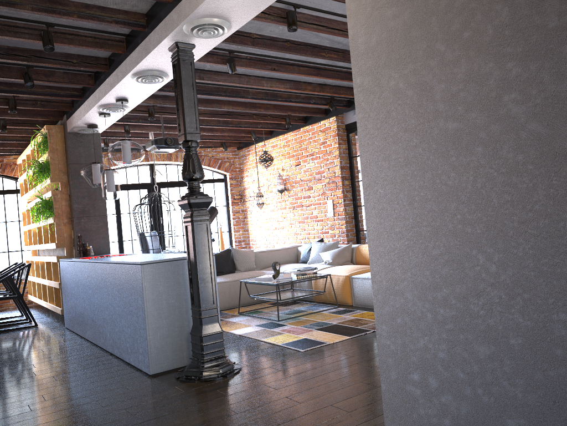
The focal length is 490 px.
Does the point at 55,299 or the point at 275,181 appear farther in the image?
the point at 275,181

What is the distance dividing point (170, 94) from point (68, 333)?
10.0 feet

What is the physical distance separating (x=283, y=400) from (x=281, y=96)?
14.5 ft

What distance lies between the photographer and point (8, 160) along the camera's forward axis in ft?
28.1

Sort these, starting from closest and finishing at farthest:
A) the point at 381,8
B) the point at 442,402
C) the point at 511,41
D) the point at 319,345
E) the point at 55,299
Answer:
the point at 511,41 < the point at 442,402 < the point at 381,8 < the point at 319,345 < the point at 55,299

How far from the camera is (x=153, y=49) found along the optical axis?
3.69 meters

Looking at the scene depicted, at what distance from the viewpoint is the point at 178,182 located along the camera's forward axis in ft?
31.9

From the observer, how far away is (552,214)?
4.55 feet

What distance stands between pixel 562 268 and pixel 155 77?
3.89m

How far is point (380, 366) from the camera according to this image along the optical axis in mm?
1978

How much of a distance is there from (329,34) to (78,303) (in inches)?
149

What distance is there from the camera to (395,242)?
1.87 metres

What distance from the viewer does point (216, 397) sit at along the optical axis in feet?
9.91

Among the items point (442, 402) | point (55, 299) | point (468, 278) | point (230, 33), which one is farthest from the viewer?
point (55, 299)

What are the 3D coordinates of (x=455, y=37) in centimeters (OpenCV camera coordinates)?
(56, -58, 160)

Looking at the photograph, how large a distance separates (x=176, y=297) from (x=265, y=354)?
0.85 meters

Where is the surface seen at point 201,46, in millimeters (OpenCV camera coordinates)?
(-617, -1281, 3710)

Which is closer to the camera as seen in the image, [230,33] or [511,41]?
[511,41]

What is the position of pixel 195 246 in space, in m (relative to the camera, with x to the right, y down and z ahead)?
(-0.63, 0.22, 3.50)

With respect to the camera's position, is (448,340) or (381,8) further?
(381,8)

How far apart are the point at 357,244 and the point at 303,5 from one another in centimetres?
427

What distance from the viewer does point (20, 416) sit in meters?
3.00

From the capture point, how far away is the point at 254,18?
12.3 feet
